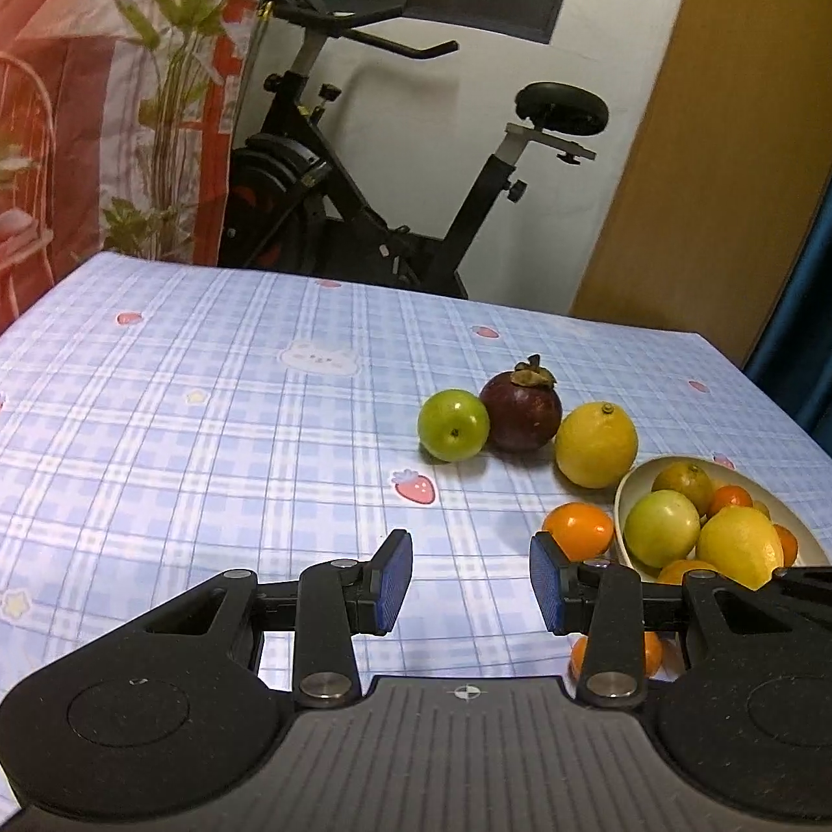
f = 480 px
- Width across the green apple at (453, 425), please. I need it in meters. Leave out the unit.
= 0.042
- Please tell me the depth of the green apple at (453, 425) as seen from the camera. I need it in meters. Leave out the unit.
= 0.278
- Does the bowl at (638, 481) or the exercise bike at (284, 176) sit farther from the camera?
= exercise bike
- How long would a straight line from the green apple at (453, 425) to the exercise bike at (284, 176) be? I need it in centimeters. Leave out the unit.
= 98.8
